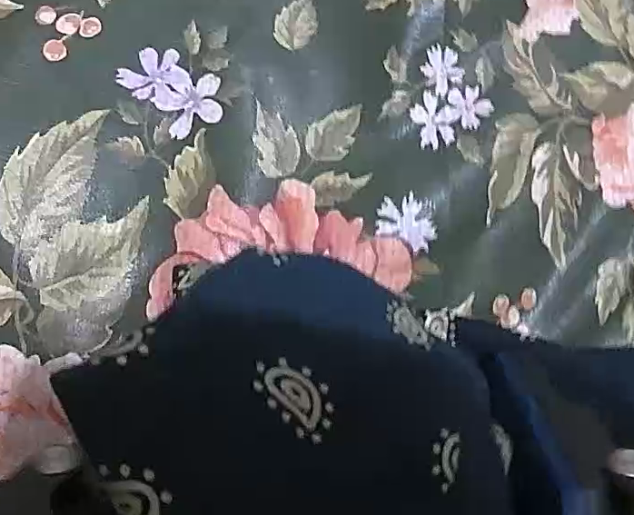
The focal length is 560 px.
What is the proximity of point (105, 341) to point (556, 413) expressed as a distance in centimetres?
9.0

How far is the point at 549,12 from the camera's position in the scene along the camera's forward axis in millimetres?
146

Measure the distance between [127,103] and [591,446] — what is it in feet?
0.409

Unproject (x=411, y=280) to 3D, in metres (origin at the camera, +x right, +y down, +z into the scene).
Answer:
(0.023, 0.006, 0.137)

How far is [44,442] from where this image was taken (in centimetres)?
9.9

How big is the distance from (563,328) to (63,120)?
0.446 ft

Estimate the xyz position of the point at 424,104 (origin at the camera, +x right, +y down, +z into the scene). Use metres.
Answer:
(0.029, -0.041, 0.146)

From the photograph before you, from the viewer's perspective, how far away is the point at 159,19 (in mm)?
139

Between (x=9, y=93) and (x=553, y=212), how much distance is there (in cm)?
14.4

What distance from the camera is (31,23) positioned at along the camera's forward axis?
0.402 feet

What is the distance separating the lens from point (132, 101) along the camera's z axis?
0.426 feet

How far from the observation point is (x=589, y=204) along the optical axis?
0.466 feet

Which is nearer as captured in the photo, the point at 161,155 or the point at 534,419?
the point at 534,419

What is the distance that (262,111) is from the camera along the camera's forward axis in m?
0.141

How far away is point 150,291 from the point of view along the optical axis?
0.393 feet

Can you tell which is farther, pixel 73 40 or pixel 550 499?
pixel 73 40
